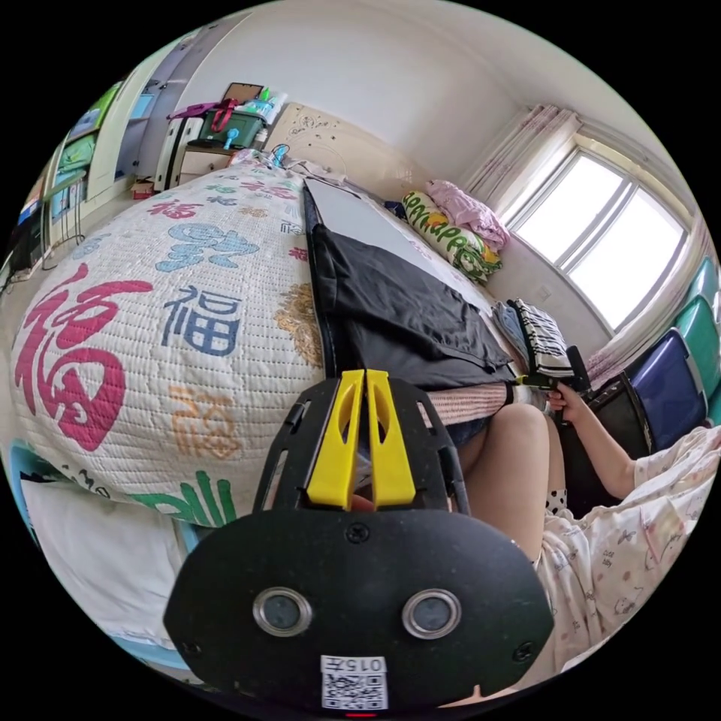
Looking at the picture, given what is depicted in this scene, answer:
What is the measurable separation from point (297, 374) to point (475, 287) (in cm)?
206.3

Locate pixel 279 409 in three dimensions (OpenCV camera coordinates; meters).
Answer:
(-0.097, 0.048, 0.234)

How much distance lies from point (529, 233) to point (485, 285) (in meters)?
1.083

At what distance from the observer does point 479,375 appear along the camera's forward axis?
0.473 meters

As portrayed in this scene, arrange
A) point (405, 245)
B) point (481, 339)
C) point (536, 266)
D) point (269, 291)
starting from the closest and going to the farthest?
1. point (269, 291)
2. point (481, 339)
3. point (405, 245)
4. point (536, 266)

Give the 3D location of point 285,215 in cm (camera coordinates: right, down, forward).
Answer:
(-24.7, -48.8, 54.2)

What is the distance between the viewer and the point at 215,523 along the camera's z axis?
9.00 inches

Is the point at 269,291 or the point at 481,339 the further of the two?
the point at 481,339

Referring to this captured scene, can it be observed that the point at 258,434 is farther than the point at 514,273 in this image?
No

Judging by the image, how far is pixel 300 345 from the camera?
27.7 centimetres

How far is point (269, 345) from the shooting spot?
0.253m

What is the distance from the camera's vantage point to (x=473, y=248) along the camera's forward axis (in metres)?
1.663

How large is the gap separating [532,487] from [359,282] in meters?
0.580

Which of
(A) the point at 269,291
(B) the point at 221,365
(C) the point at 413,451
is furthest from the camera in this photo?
(A) the point at 269,291

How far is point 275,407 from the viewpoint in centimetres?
23.2

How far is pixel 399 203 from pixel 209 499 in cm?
303.5

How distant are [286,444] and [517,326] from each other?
1236 mm

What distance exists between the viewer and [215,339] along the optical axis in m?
0.215

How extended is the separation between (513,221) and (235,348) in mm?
3291

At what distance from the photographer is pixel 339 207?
893 millimetres

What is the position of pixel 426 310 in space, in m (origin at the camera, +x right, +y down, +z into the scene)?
(0.168, -0.151, 0.524)

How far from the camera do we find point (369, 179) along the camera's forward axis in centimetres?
209.3
